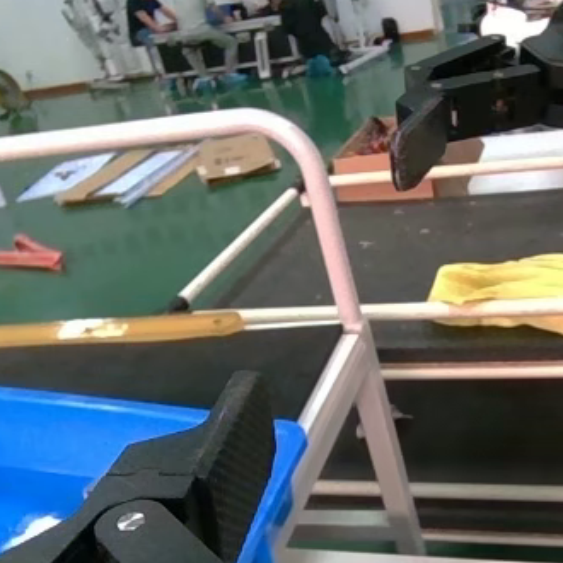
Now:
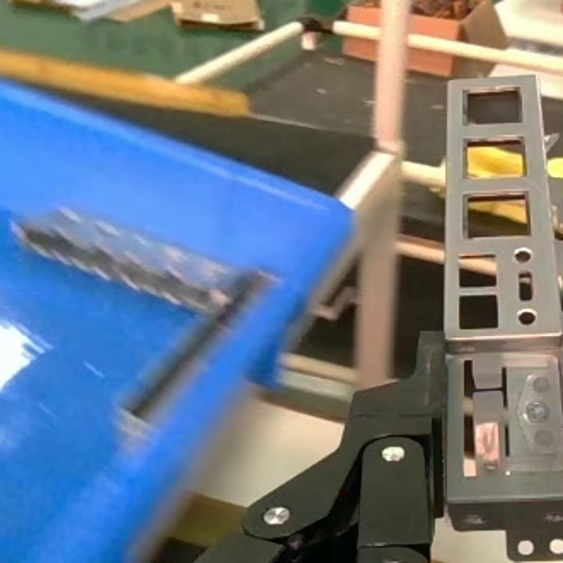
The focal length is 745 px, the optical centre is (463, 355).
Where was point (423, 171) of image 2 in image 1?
[413, 308]
